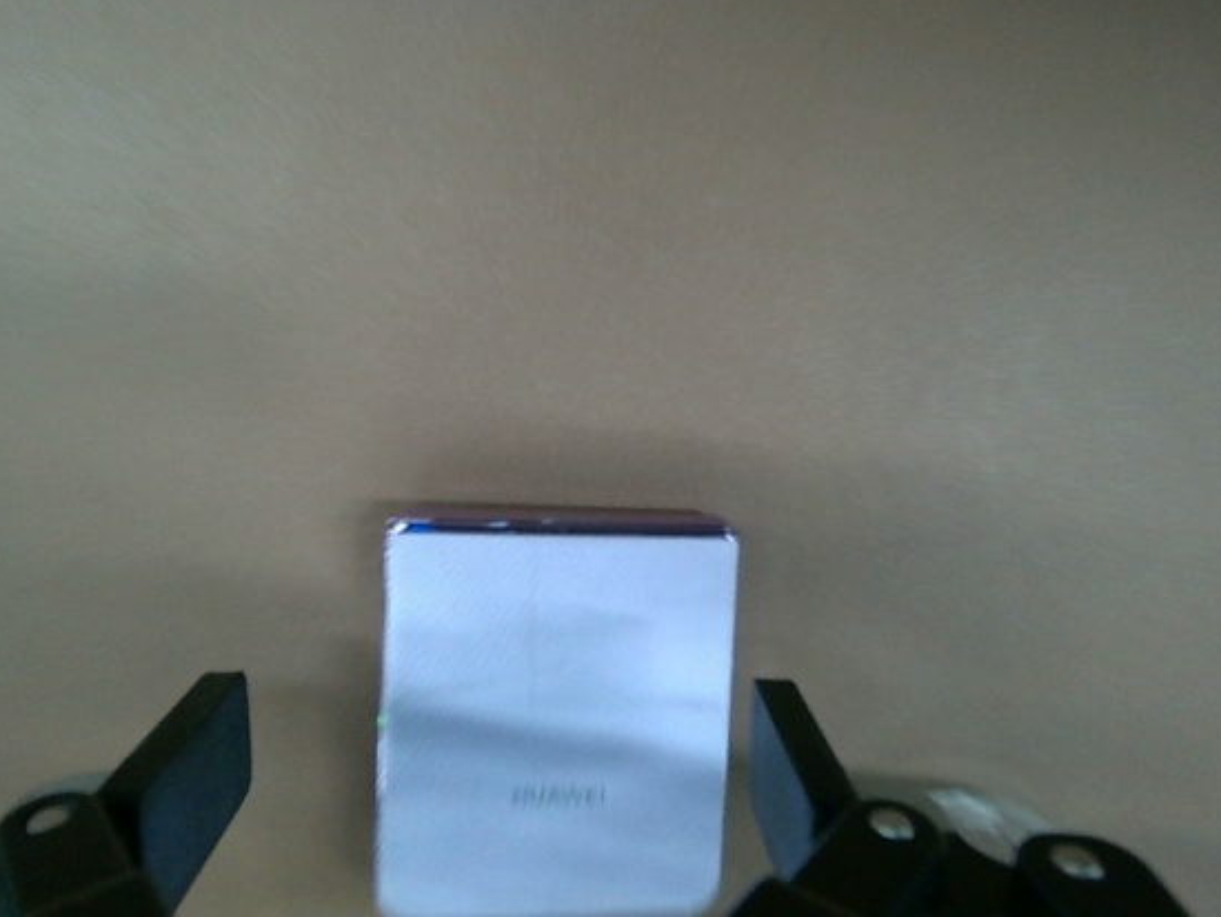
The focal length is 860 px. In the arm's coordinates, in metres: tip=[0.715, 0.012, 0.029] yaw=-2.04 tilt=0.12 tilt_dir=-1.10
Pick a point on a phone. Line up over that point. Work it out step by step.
Phone: pixel (560, 707)
Spot straight below the gripper: (507, 670)
Error right in the image ~ 0.011 m
Error up in the image ~ -0.009 m
Image right, in the arm's axes = (cos(yaw), sin(yaw)) = (cos(-2.04), sin(-2.04)) = (-0.452, -0.892)
Image up, in the arm's axes = (-sin(yaw), cos(yaw)) = (0.892, -0.452)
Move = error right * image right + error up * image up = 0.011 * (-0.452, -0.892) + (-0.009) * (0.892, -0.452) = (-0.013, -0.006) m
Goal = tip + move = (0.715, 0.012) + (-0.013, -0.006) = (0.702, 0.006) m
Length of the move = sqrt((-0.013)**2 + (-0.006)**2) = 0.014 m
Lined up to begin with (within 0.02 m)? 0.014 < 0.02, so yes
